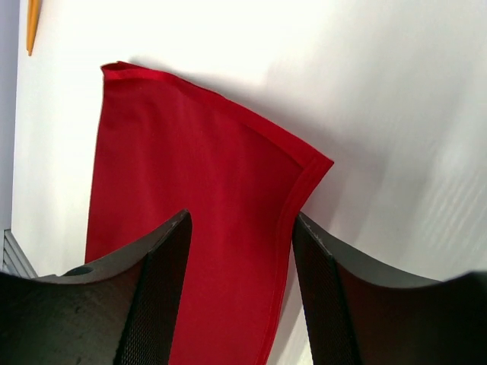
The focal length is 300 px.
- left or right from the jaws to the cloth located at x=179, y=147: Left
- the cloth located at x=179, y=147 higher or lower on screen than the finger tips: Higher
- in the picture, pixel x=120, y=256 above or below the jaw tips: Below
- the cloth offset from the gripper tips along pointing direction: 85 mm
